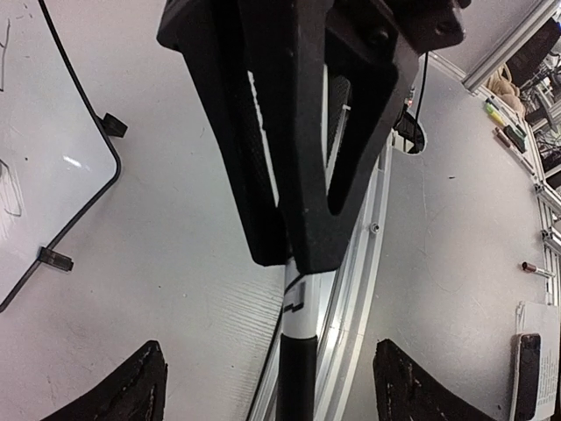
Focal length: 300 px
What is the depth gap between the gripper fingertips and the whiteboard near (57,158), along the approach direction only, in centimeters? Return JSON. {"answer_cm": 15.7}
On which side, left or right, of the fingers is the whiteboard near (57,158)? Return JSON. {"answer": "left"}
